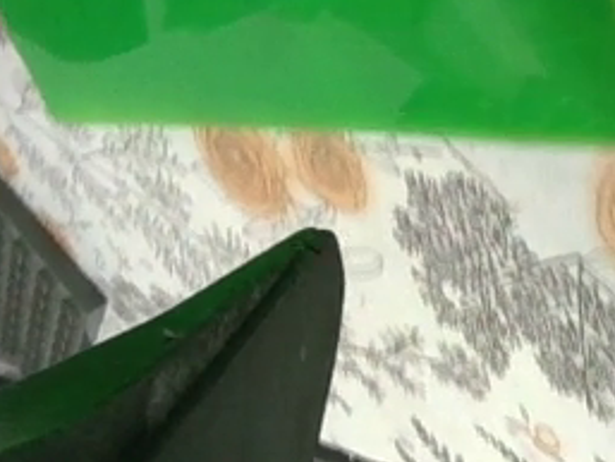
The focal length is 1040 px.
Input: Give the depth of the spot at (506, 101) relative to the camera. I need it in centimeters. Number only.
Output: 21
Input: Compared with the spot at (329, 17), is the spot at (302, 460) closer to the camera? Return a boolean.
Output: True
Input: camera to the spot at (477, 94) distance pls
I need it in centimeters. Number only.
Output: 22
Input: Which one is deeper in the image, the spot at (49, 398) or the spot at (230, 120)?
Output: spot at (230, 120)
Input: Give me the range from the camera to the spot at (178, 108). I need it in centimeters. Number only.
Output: 32
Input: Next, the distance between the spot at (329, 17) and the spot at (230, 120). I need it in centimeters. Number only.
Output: 7
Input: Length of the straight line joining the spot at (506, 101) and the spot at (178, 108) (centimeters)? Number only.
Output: 13
